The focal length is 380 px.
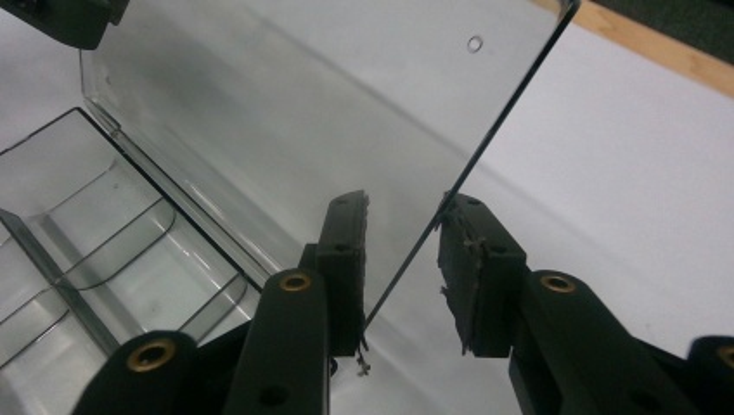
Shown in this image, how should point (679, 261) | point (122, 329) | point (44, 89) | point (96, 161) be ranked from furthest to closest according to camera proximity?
point (44, 89)
point (96, 161)
point (679, 261)
point (122, 329)

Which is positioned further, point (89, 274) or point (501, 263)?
point (89, 274)

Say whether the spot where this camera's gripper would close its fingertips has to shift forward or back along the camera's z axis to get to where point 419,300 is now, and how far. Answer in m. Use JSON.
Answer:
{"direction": "forward", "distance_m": 0.079}

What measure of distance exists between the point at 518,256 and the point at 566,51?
0.26 meters

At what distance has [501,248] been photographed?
76mm

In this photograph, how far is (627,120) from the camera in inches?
9.71

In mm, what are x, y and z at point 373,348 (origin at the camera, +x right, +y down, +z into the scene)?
(3, 68, 181)

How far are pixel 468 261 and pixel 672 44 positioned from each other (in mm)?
354

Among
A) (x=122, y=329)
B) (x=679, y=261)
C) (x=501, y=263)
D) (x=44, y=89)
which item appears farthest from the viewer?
(x=44, y=89)

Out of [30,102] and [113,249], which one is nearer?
[113,249]

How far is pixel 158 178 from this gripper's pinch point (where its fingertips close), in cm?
11.9

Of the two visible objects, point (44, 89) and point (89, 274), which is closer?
point (89, 274)

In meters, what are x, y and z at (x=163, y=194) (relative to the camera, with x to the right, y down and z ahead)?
(-0.091, -0.006, 0.168)

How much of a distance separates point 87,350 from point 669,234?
12.19 inches

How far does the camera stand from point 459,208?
9.5 centimetres

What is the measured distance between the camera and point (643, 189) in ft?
0.73

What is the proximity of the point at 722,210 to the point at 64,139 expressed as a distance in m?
0.39

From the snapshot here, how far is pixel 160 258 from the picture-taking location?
0.20 metres

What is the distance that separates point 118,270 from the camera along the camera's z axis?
0.638 feet

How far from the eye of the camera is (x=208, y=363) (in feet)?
0.20

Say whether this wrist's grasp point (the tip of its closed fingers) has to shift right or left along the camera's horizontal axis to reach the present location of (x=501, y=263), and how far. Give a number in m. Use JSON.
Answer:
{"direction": "right", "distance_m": 0.017}

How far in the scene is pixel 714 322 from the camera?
18.9cm

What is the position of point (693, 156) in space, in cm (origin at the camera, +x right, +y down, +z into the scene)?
(20.5, -3.2, 23.4)

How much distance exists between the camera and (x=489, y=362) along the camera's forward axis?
0.587ft

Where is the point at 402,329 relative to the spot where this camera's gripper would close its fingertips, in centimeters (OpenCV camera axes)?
(0.9, 5.4, 7.3)

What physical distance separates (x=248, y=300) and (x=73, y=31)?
0.447 ft

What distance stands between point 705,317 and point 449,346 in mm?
133
